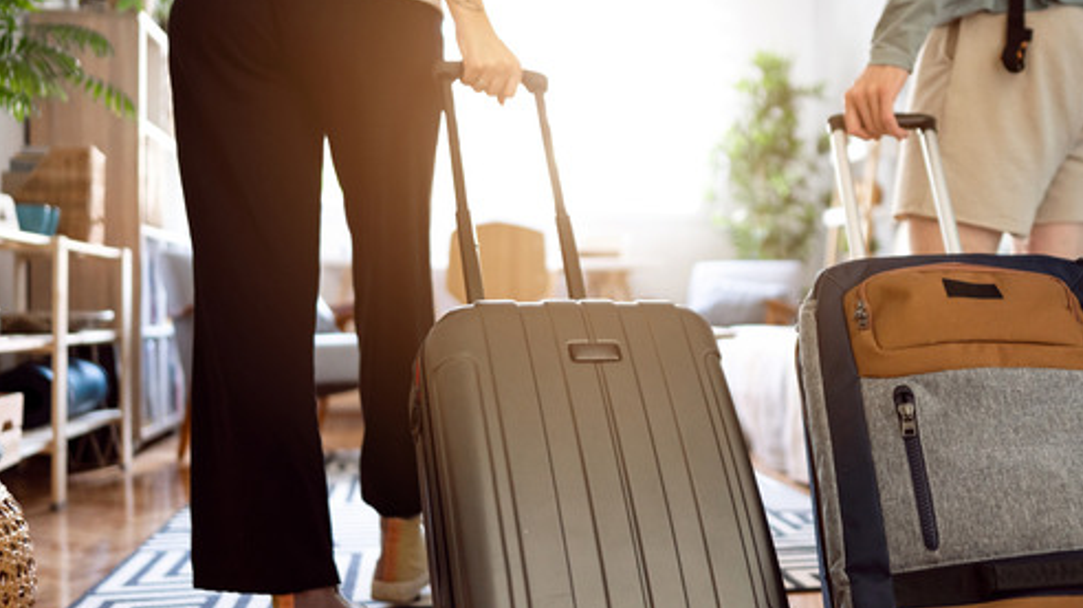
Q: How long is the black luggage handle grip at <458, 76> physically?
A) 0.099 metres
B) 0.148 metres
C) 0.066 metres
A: B) 0.148 metres
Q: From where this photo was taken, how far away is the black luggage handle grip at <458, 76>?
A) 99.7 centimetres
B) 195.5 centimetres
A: B) 195.5 centimetres
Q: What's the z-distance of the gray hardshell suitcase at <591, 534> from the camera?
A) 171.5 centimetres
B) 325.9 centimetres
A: A) 171.5 centimetres
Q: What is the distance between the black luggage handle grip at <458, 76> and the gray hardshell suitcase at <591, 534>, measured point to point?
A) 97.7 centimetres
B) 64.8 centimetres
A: B) 64.8 centimetres
